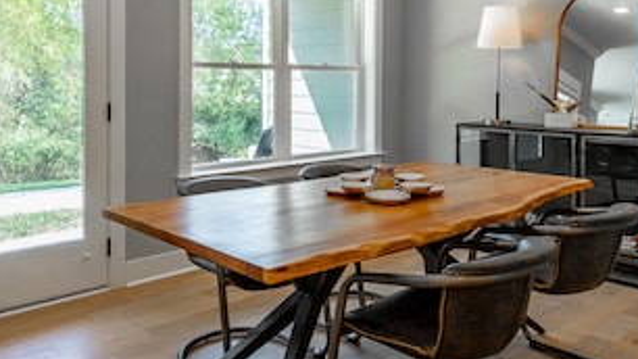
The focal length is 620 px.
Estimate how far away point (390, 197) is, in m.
2.38
